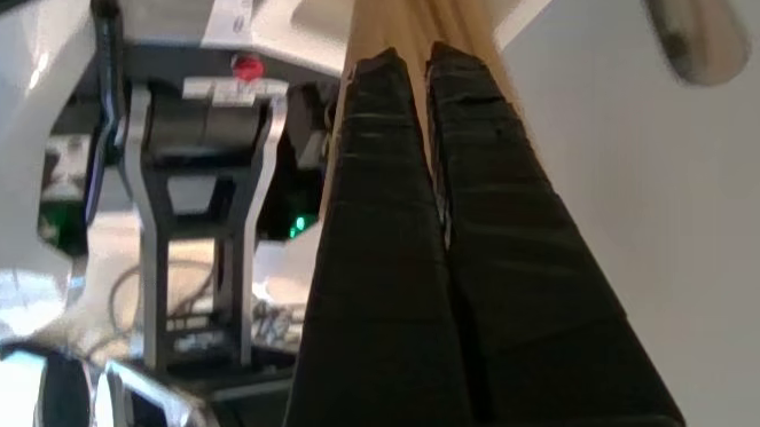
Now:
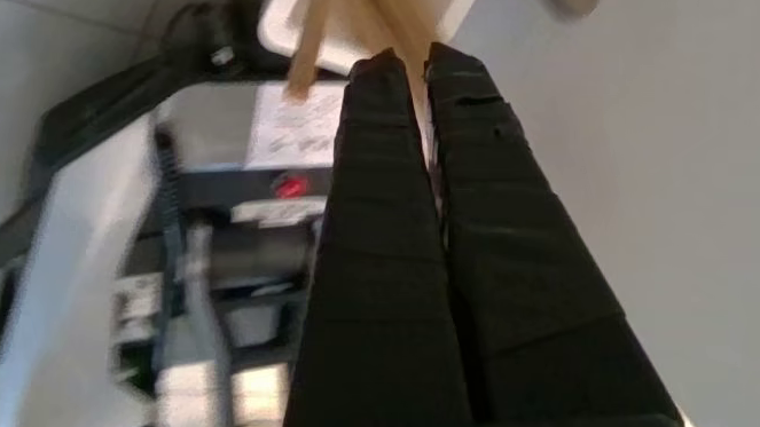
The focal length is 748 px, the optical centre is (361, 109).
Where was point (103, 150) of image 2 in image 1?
[35, 8]
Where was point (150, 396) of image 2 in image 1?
[77, 256]
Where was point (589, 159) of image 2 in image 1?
[674, 261]
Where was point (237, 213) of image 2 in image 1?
[187, 88]
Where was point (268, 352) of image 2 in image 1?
[208, 224]
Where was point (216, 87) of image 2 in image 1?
out of view
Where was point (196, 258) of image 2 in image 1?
[135, 122]
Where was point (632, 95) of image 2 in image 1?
[757, 202]
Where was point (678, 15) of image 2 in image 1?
out of view
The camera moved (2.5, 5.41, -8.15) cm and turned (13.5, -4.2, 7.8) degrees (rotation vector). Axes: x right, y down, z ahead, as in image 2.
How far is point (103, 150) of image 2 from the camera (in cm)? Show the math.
Same point in image 1: (35, 8)
Lens distortion: small
Corrected for the turn = (35, 8) rotated by (-13.5, 4.2, -7.8) degrees = (99, 225)
Parallax in y = 225 − 150 = 75 px
Pixels from centre = 225 − 109 = 116 px
Depth = (focal length × move down − pixels from centre × move ahead) ÷ parallax = (748 × 5.41 − 116 × (-8.15)) ÷ 75 = (4046.68 − (-945.4)) ÷ 75 = 4992.08 ÷ 75 = 66.6 cm
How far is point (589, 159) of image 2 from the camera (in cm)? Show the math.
Same point in image 1: (674, 261)
Lens distortion: small
Corrected for the turn = (674, 261) rotated by (-13.5, 4.2, -7.8) degrees = (800, 412)
Parallax in y = 412 − 159 = 253 px
Pixels from centre = 412 − 109 = 303 px
Depth = (focal length × move down − pixels from centre × move ahead) ÷ parallax = (748 × 5.41 − 303 × (-8.15)) ÷ 253 = (4046.68 − (-2469.45)) ÷ 253 = 6516.13 ÷ 253 = 25.8 cm
